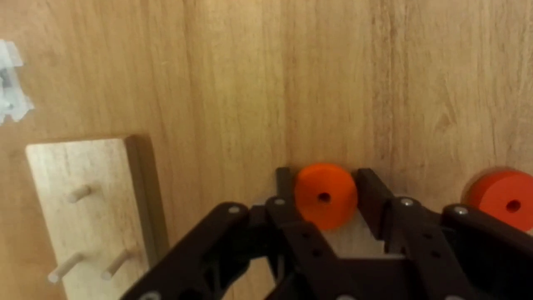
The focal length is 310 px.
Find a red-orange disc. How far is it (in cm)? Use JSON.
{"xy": [502, 193], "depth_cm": 16.0}
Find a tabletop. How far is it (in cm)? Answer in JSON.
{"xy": [225, 91], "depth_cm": 16.0}
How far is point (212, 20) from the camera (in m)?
0.152
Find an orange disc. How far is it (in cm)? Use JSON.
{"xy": [326, 213], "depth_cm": 16.2}
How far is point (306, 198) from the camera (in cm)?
16.1
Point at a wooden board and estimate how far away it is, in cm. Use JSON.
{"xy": [83, 165], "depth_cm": 16.1}
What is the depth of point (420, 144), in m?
0.164
